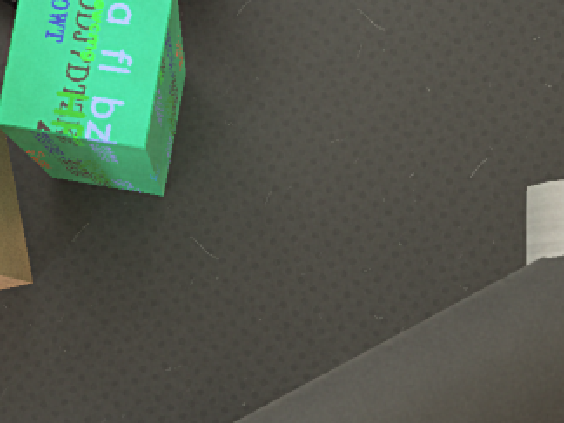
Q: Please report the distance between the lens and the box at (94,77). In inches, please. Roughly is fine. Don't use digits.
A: twenty-one inches
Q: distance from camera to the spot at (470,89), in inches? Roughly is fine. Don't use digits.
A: twenty-nine inches
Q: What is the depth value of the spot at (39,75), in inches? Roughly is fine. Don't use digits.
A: twenty-one inches
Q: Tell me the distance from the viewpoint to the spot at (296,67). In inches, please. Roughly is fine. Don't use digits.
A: twenty-nine inches
